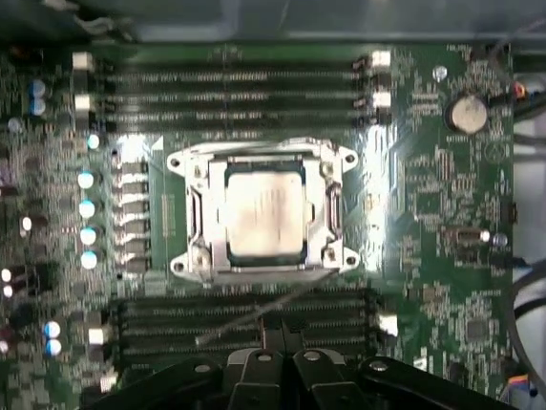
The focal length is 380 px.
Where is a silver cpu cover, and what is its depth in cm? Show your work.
Position in the image: (264, 200)
Edge pixels: (187, 213), (341, 208)
Size in pixels = sqrt((341 - 187)^2 + (213 - 208)^2) = 154 px
True size: about 8.2 cm
Distance from the camera = focal length * true size / size in pixels = 380 * 8.2 / 154 = 20.2 cm
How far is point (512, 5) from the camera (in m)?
0.17
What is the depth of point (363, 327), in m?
0.21
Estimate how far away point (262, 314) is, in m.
0.20
